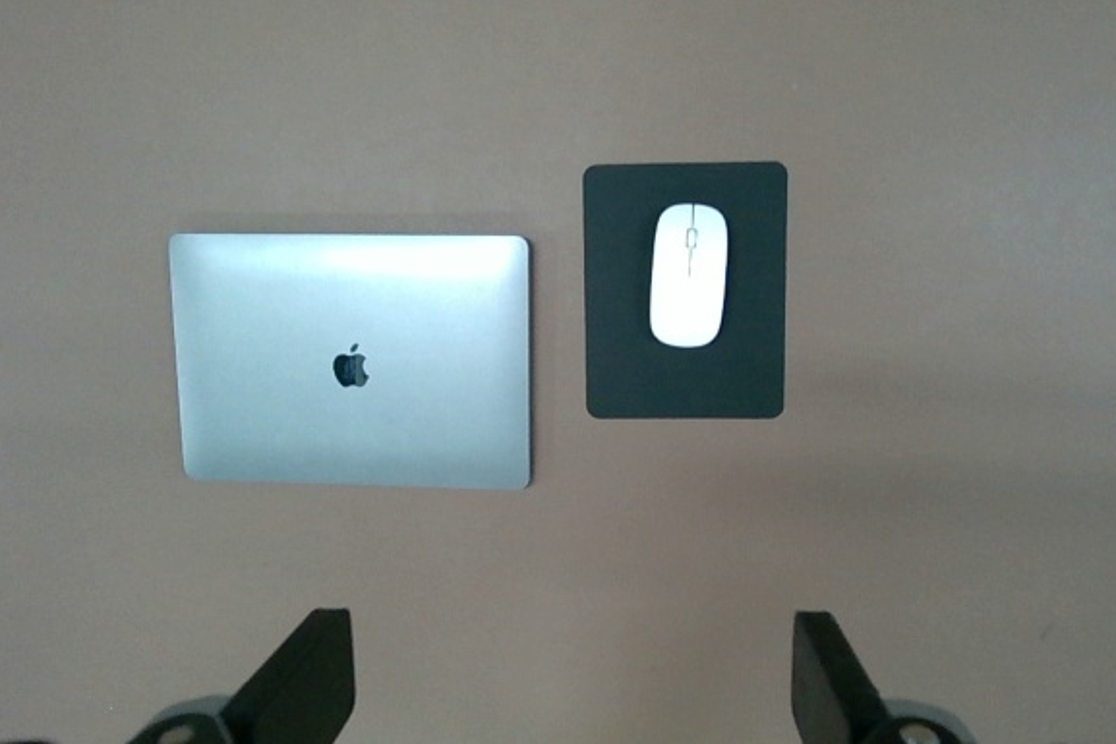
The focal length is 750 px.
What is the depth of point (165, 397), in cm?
64.5
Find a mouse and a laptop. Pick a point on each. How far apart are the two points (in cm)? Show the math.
Mouse: pixel (693, 234), depth: about 58.9 cm
Laptop: pixel (345, 358), depth: about 62.5 cm
Gap in the image plane: about 30.3 cm
Depth gap = 62.5 - 58.9 = 3.6 cm
Distance = sqrt(gap in the image plane^2 + depth gap^2) = sqrt(30.3^2 + 3.6^2) = 30.5 cm
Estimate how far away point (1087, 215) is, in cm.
59.3
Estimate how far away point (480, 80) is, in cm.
60.0
